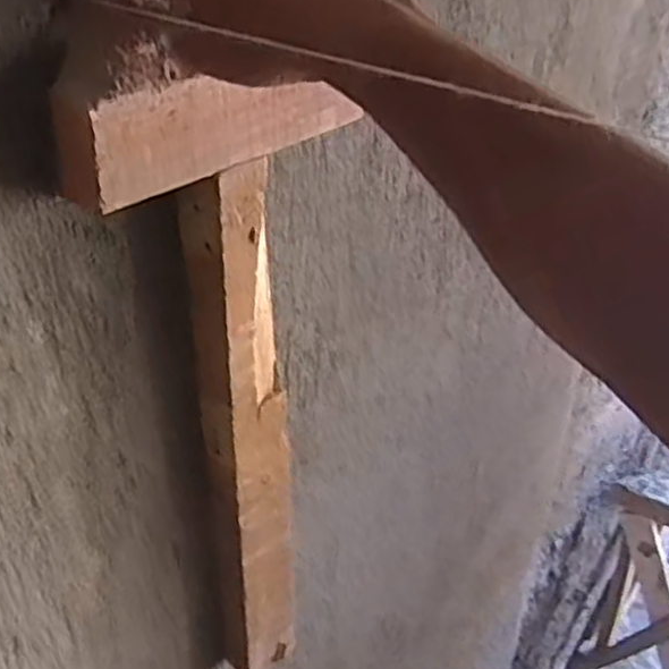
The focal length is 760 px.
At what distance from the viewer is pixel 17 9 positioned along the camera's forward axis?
13.90 inches

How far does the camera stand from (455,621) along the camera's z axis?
128.7 cm

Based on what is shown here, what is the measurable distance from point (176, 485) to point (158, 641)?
0.150 metres

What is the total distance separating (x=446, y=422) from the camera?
966 millimetres

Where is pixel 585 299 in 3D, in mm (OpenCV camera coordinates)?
(103, -14, 317)

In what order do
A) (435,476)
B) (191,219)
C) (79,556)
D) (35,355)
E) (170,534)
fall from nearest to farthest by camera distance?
1. (35,355)
2. (191,219)
3. (79,556)
4. (170,534)
5. (435,476)

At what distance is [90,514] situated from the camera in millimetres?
512

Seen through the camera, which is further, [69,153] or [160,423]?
[160,423]

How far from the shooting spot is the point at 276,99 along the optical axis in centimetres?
45.7

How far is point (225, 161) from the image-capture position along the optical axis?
43.7 cm

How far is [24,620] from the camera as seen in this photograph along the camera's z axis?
1.641 ft

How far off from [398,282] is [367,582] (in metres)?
0.412

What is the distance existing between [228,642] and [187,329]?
356 millimetres

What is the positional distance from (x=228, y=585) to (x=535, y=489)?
813 millimetres

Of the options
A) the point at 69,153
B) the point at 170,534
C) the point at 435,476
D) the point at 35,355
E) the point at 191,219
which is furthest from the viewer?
the point at 435,476

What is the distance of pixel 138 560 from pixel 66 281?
246 mm

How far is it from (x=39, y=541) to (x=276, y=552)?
22.4 centimetres

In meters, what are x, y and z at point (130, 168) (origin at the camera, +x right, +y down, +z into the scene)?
(-0.105, -0.086, 0.391)

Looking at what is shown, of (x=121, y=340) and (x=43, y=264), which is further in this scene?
(x=121, y=340)

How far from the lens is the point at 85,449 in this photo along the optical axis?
0.484m

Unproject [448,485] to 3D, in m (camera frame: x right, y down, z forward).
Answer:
(0.157, 0.209, 1.060)

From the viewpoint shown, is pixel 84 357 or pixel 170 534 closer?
pixel 84 357

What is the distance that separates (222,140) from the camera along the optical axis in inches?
16.99
